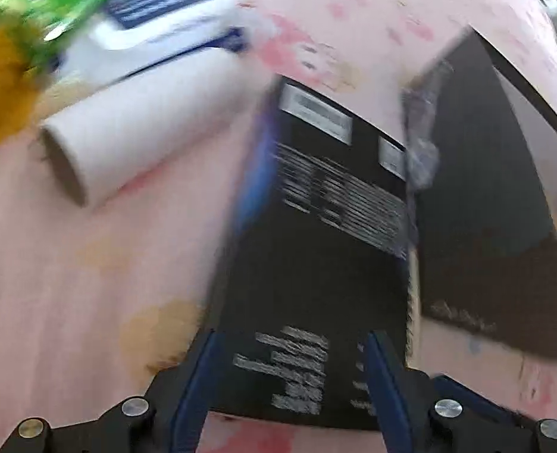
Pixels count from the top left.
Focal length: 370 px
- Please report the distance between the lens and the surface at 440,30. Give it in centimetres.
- I'd say 44.0 centimetres.
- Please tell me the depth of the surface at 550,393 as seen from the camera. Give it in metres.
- I'd say 0.268 metres.
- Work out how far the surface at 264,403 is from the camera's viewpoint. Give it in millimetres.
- I'd estimate 130 millimetres.
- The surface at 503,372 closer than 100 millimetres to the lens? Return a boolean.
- False
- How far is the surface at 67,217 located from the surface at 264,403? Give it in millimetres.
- About 112 millimetres, straight-line.
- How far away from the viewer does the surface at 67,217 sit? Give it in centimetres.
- I'd say 13.9 centimetres.
